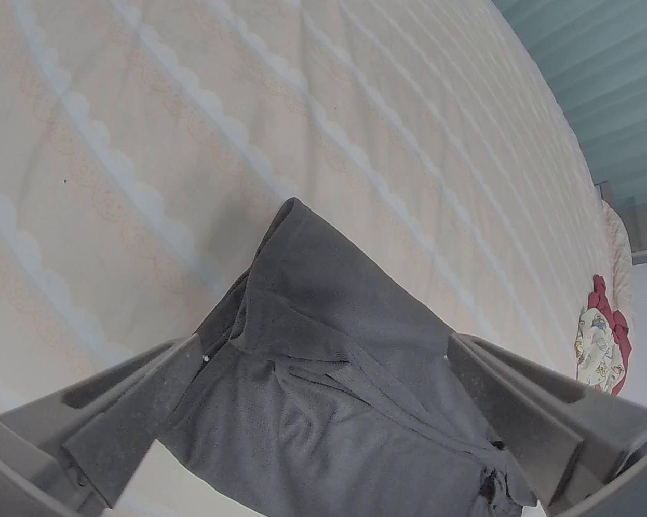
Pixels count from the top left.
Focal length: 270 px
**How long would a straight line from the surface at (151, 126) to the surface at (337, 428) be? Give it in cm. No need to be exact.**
25 centimetres.

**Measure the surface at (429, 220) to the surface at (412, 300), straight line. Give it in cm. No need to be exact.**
9 centimetres.

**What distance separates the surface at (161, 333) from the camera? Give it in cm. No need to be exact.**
15 centimetres.

